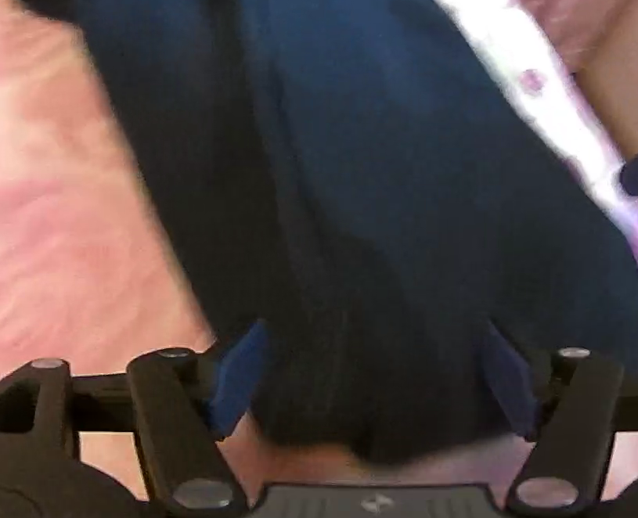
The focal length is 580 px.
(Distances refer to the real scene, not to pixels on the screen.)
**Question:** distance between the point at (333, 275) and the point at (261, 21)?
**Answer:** 14.6 cm.

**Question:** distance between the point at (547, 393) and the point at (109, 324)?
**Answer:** 19.9 cm.

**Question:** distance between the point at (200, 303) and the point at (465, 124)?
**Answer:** 16.3 cm.

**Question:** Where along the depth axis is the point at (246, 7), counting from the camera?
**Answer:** 29.3 cm.

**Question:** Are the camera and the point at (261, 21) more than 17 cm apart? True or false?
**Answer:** True.

